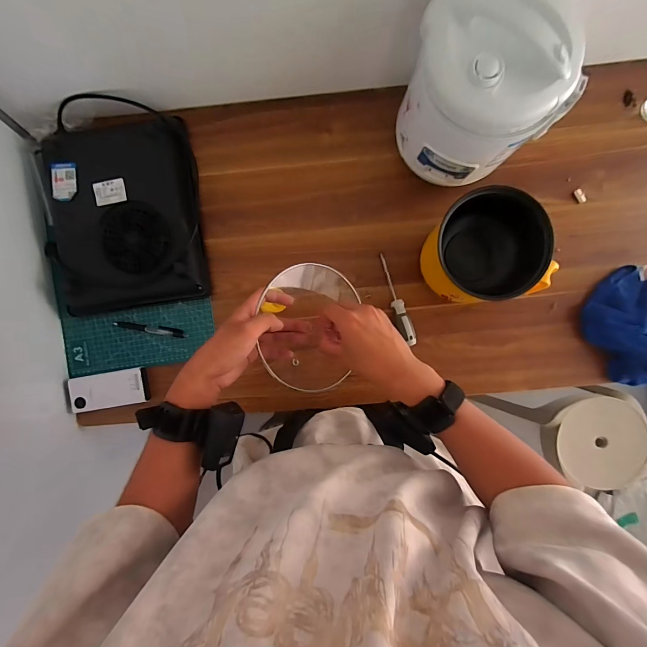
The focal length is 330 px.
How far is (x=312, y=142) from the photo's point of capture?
26.99 inches

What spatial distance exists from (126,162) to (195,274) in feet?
0.760

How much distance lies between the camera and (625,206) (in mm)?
699

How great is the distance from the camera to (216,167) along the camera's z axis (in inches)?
25.62

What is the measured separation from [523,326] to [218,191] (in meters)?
0.646

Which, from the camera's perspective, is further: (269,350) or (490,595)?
(269,350)

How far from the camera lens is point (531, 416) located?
3.357 feet

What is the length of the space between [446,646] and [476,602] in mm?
35

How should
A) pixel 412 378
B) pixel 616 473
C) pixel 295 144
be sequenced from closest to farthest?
1. pixel 412 378
2. pixel 295 144
3. pixel 616 473

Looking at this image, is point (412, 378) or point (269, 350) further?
point (269, 350)

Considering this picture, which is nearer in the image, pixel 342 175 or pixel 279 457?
pixel 279 457

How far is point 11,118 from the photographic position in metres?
0.571

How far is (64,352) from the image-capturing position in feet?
2.036

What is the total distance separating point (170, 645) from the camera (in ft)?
0.636

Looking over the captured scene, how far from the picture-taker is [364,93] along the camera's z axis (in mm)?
680

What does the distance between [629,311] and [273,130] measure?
0.743m

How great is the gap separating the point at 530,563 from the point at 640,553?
9.4 centimetres

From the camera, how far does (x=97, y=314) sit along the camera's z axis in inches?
24.58

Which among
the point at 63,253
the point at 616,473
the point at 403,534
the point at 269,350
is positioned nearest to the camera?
the point at 403,534

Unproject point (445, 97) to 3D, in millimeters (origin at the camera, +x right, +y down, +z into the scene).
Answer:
(166, -312, 493)

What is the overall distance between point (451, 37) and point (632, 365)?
620mm

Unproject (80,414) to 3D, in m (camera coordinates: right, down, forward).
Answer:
(-0.491, 0.184, 0.632)

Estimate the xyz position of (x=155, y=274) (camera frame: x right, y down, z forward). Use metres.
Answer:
(-0.314, -0.088, 0.601)
